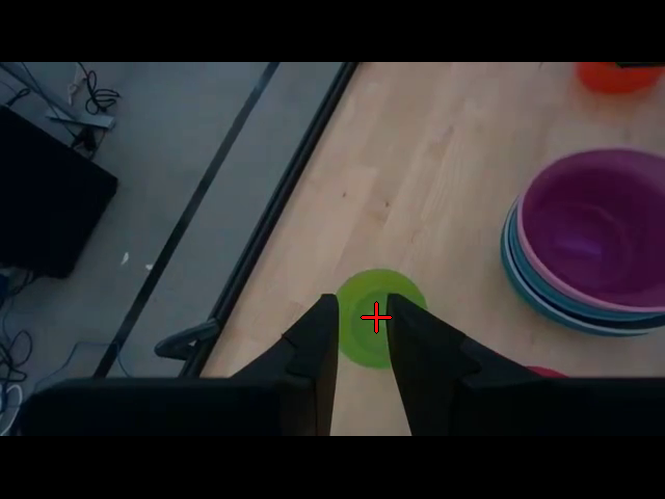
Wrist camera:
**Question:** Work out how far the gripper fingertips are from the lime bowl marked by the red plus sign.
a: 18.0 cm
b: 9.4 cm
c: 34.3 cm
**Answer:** c

